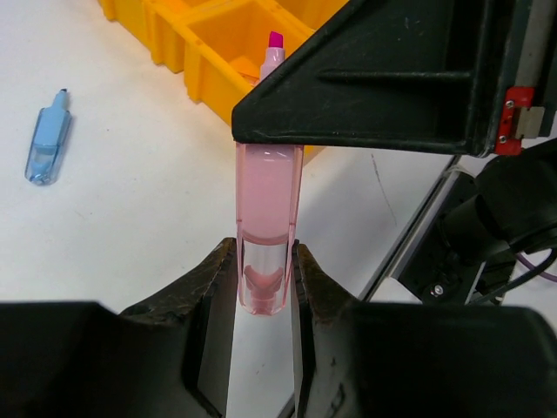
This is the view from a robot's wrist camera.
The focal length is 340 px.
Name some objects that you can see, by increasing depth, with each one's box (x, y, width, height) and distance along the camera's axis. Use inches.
blue highlighter: [25, 89, 46, 96]; 12.7 in
yellow plastic bin: [99, 0, 248, 125]; 15.7 in

